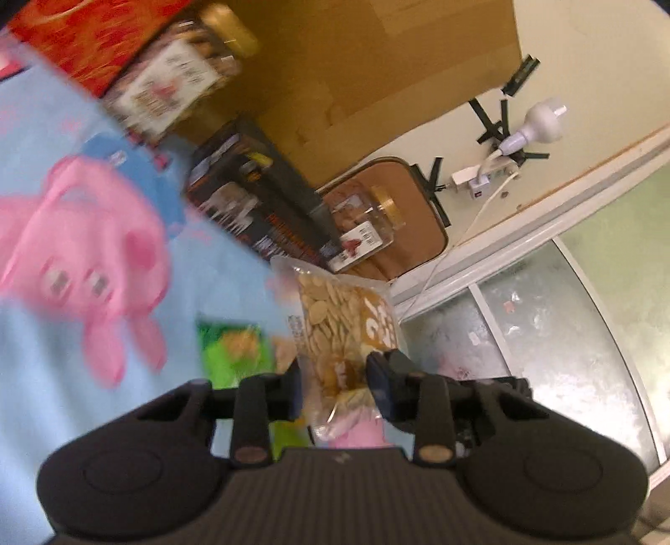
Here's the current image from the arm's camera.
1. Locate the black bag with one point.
not visible
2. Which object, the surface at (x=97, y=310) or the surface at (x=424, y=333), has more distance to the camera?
the surface at (x=424, y=333)
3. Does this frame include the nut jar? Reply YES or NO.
YES
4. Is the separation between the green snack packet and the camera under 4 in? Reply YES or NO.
NO
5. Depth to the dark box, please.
12.0 in
